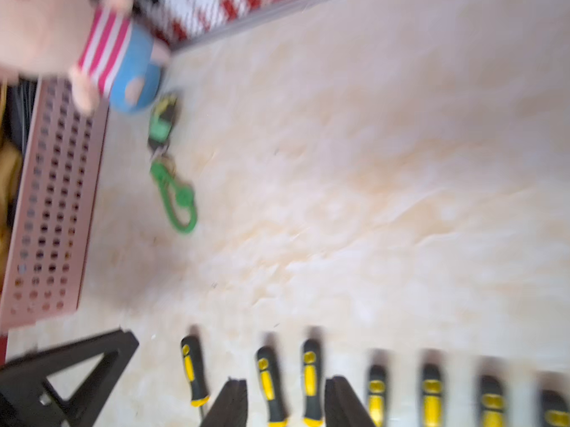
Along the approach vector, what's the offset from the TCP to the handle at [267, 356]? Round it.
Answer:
11cm
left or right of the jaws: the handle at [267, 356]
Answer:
Left
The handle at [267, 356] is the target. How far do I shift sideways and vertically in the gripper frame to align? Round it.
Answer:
Left 1cm, then down 10cm
